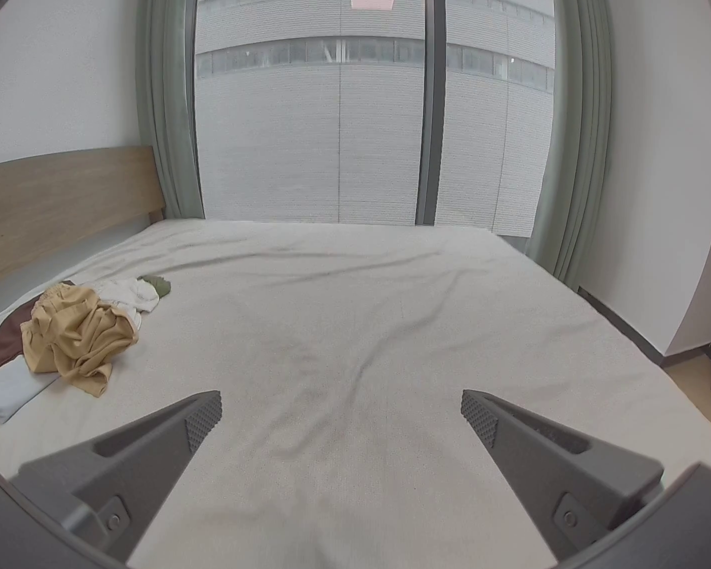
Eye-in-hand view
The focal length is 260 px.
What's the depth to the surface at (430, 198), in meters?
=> 1.356 m, roughly.
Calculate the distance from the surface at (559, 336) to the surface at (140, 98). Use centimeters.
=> 216.8 cm or so.
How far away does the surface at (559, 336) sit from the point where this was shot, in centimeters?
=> Depth: 52.6 cm.
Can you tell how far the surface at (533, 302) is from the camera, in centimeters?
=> Maybe 67.0 cm.
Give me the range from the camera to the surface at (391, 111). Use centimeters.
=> I'd say 125.2 cm.
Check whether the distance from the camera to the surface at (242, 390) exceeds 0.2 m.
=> Yes
